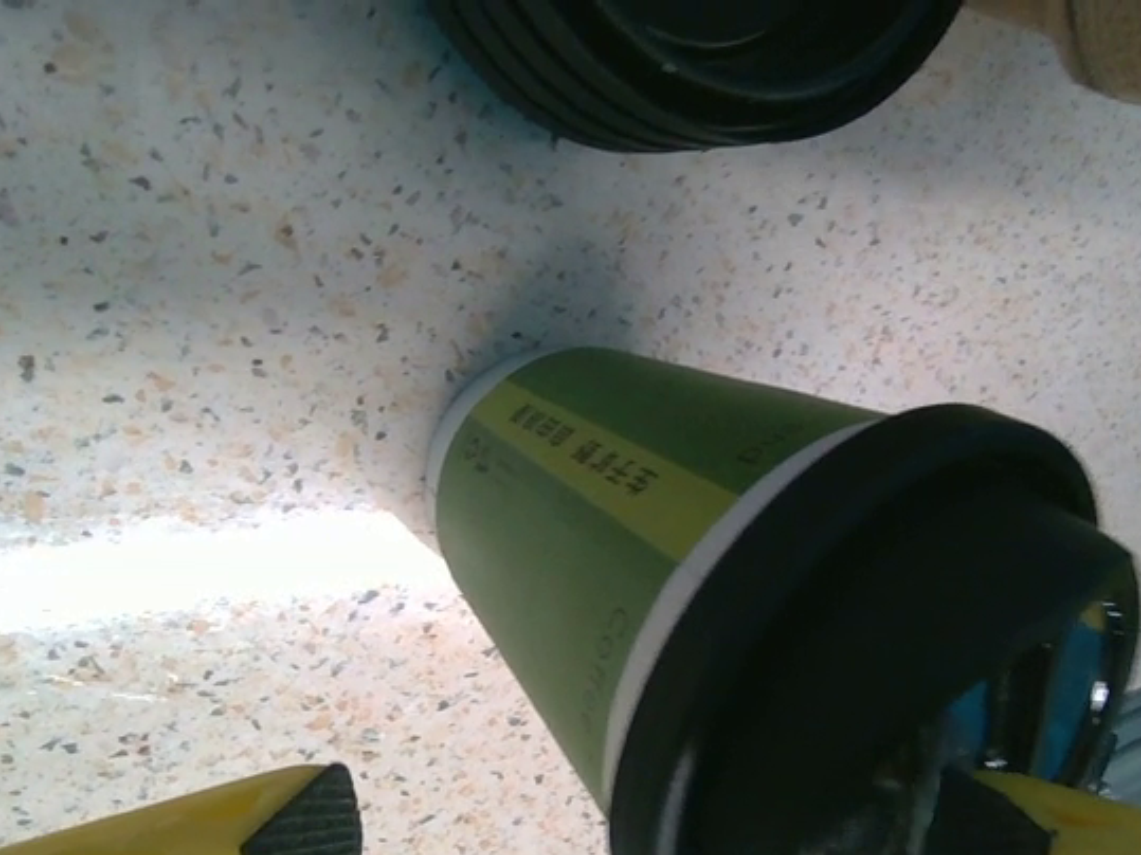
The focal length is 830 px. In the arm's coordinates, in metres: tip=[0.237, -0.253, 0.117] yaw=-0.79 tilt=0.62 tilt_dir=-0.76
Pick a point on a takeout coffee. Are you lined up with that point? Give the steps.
Takeout coffee: at (572, 551)
Spot straight below the gripper: (646, 809)
Offset right in the image ≈ 0.010 m, after correcting for the viewing angle (in raw pixels, the point is left of the landing spot)
Offset up in the image ≈ 0.016 m
Image right, in the arm's axes = (cos(yaw), sin(yaw)) = (cos(-0.79), sin(-0.79)) = (0.704, -0.710)
Image up, in the arm's axes = (-sin(yaw), cos(yaw)) = (0.710, 0.704)
Move = offset right * image right + offset up * image up = 0.010 * (0.704, -0.710) + 0.016 * (0.710, 0.704) = (0.018, 0.004) m
New position = tip + move = (0.237, -0.253) + (0.018, 0.004) = (0.255, -0.249) m
Length of the move = sqrt(0.018^2 + 0.004^2) = 0.018 m
Lined up (within 0.02 m)? 0.018 < 0.02, so yes
